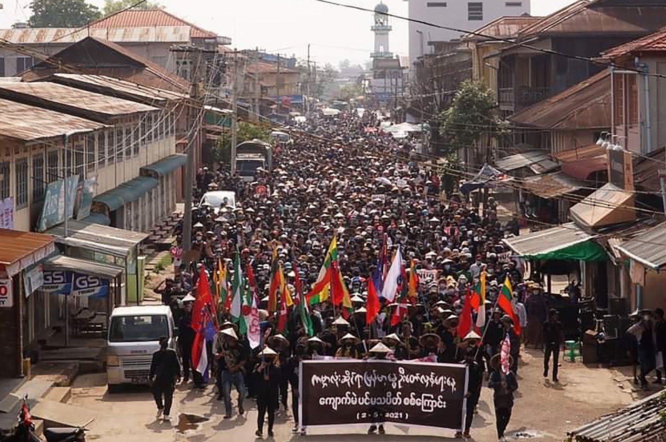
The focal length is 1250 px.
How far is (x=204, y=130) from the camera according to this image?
63688 mm

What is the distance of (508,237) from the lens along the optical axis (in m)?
33.3

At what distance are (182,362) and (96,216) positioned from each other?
1001cm

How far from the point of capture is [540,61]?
49.9 metres

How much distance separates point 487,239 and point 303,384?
55.9 ft

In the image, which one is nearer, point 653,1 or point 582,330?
point 582,330

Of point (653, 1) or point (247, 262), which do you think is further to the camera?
point (653, 1)

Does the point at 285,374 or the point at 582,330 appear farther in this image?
the point at 582,330

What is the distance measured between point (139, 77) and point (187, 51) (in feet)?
76.2

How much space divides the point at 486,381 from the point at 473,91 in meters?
33.5

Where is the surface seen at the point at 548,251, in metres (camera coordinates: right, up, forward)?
(4.46, -0.64, 25.86)

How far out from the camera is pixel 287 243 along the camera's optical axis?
105 feet

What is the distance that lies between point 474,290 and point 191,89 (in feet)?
59.7

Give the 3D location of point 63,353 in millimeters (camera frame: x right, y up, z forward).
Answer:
(-5150, -2525, 23906)

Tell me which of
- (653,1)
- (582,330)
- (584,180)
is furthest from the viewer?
(653,1)

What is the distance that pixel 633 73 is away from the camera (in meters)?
27.1

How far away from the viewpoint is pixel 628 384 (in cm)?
2094

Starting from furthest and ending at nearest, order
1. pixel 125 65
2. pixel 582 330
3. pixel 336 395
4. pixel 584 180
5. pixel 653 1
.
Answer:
pixel 125 65 → pixel 653 1 → pixel 584 180 → pixel 582 330 → pixel 336 395

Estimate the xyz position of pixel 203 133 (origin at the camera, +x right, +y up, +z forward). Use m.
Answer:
(-6.67, 4.52, 64.25)

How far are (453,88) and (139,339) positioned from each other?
183 ft

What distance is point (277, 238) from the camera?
3322 cm

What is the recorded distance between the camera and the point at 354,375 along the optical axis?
671 inches

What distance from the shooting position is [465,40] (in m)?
66.7
